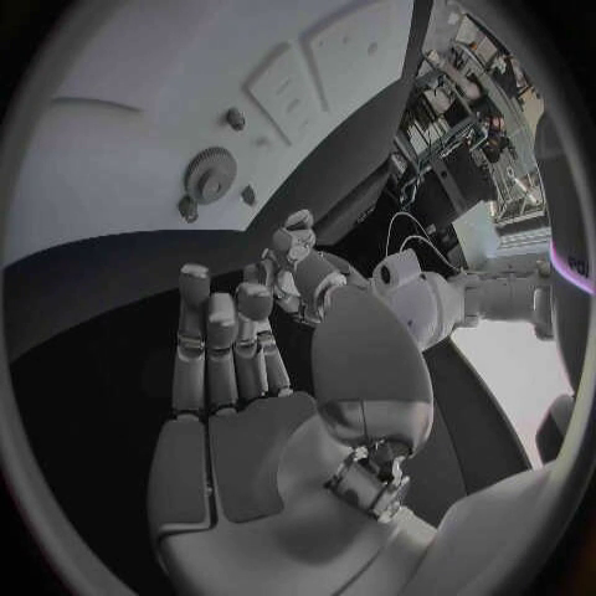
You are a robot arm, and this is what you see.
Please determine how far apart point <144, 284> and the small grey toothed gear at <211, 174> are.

Close to 20.2 centimetres.

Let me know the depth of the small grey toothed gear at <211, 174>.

Around 14.2 centimetres.

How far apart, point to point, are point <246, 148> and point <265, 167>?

Close to 5.3 centimetres.

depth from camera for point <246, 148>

Looks like 16.3 centimetres.

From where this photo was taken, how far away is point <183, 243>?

22.6 centimetres from the camera.

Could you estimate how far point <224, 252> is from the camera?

It's 36.1 centimetres away.

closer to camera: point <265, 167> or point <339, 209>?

It's point <265, 167>.

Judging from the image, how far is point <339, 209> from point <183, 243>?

approx 95.2 centimetres

